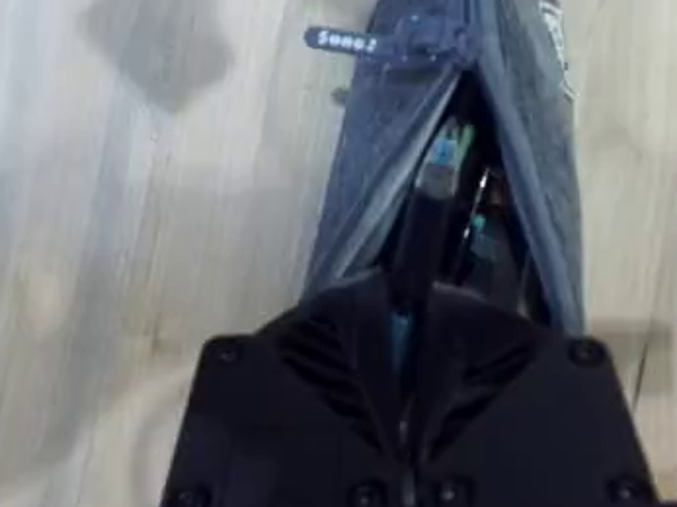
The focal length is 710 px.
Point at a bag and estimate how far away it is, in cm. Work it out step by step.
Position in the image: (459, 49)
Opposite edges: (344, 120), (570, 120)
Size in pixels = 570 − 344 = 226 px
True size ≈ 8.0 cm
Distance from the camera = focal length × true size / size in pixels = 710 × 8.0 / 226 = 25.1 cm
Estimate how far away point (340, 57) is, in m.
0.316
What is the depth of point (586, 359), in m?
0.141
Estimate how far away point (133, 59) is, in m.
0.319
